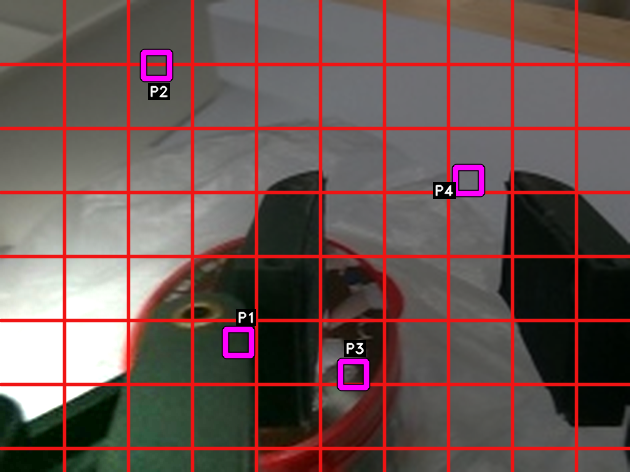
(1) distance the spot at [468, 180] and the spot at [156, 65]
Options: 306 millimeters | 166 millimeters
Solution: 166 millimeters
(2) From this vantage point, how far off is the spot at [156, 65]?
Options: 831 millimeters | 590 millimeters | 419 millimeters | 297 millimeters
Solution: 297 millimeters
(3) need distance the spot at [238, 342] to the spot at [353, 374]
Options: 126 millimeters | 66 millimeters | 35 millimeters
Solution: 66 millimeters
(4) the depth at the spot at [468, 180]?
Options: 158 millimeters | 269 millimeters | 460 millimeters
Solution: 269 millimeters
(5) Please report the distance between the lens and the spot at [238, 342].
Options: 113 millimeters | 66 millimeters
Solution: 66 millimeters
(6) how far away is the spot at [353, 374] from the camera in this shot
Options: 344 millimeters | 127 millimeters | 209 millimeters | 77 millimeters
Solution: 127 millimeters
